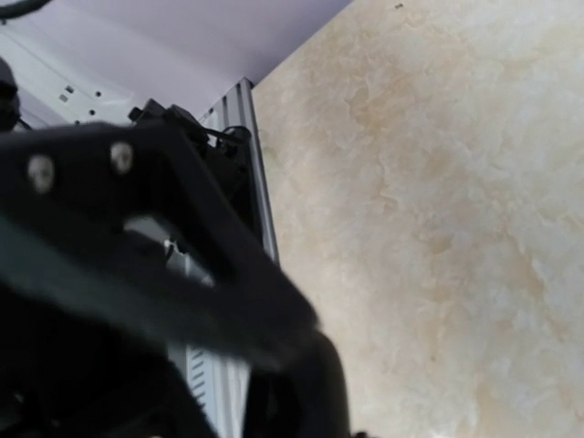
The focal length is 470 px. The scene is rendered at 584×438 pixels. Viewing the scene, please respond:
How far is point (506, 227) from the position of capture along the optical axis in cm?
28.9

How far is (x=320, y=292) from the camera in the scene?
37.7cm

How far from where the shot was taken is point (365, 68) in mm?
479

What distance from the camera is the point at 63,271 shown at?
76 millimetres

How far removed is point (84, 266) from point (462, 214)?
0.290 m

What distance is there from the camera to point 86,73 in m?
0.404

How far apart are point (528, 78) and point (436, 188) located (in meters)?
0.113

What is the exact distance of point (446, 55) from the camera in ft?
1.320

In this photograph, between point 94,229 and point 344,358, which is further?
point 344,358

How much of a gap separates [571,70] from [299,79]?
0.331 meters

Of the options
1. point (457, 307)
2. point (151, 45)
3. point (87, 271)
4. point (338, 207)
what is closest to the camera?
point (87, 271)

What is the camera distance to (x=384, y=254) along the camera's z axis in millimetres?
350

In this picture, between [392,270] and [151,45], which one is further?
[151,45]

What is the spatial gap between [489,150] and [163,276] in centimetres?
30.7

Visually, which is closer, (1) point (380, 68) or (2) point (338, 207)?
(2) point (338, 207)

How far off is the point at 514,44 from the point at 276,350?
37.8cm

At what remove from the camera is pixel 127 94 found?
0.424 metres

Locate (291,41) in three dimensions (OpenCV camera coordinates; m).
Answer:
(0.006, -0.258, 0.650)

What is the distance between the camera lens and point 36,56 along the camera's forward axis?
14.95 inches

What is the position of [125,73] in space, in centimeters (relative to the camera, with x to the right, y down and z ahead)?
(-24.2, -21.8, 65.9)

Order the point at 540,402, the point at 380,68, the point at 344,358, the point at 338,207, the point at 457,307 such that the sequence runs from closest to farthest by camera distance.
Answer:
1. the point at 540,402
2. the point at 457,307
3. the point at 344,358
4. the point at 338,207
5. the point at 380,68

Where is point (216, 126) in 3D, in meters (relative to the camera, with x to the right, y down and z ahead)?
(-0.103, -0.135, 0.667)
